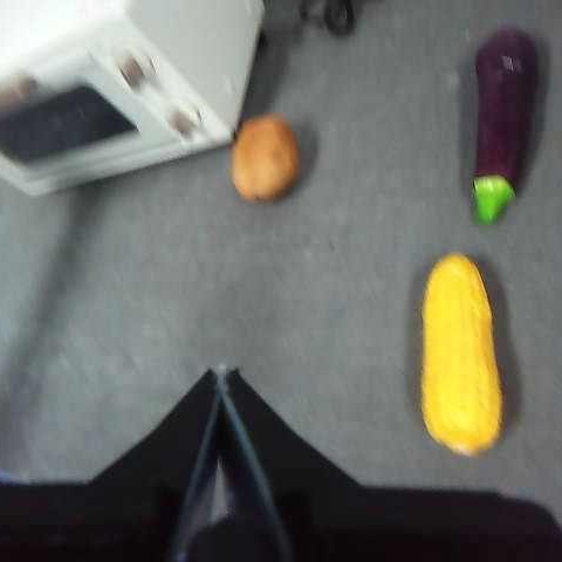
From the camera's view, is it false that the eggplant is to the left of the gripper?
Yes
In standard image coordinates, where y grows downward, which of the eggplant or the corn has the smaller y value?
The eggplant
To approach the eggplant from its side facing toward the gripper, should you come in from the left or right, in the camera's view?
Left
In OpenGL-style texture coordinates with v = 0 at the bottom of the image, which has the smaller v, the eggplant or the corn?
The corn
